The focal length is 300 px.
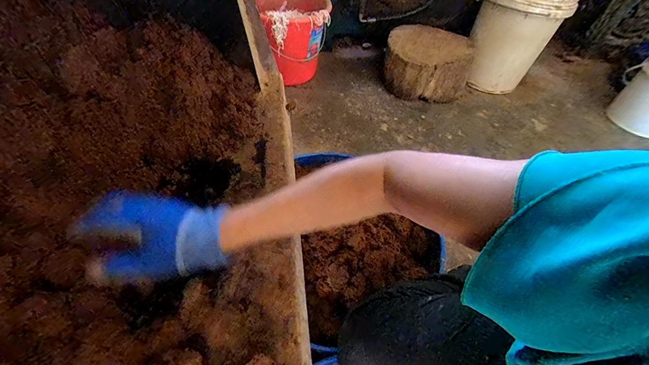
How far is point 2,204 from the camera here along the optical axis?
0.36m

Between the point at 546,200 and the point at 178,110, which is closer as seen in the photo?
the point at 546,200

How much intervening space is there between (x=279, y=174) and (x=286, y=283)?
177mm

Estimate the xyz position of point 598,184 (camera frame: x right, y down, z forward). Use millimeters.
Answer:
(150, 1, 163)

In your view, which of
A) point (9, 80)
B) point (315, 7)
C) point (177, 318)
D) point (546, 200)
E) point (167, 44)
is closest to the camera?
point (546, 200)

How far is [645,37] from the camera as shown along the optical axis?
1198 mm

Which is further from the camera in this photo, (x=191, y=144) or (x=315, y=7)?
(x=315, y=7)

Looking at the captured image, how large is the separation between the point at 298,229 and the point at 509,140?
102.5cm

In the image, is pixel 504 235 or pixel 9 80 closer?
pixel 504 235

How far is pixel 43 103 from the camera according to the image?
0.41 m

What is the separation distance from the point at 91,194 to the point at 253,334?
30.6cm

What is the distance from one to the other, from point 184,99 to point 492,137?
101.3cm

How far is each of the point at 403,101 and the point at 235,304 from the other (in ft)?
3.37

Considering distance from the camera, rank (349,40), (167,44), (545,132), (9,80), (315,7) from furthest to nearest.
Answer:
(349,40)
(315,7)
(545,132)
(167,44)
(9,80)

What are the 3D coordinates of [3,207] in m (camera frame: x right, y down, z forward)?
(-0.389, 0.030, 0.360)

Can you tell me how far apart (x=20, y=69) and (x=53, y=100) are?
52 millimetres

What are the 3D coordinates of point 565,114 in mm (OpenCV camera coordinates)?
(920, -261, 1138)

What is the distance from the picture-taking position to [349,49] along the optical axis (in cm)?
144.3

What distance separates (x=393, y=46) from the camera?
127.7 cm

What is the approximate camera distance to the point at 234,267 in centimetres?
38.3

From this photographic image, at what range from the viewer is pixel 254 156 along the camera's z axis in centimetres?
50.3

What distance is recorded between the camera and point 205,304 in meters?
0.36

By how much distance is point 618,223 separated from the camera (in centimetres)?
14.4
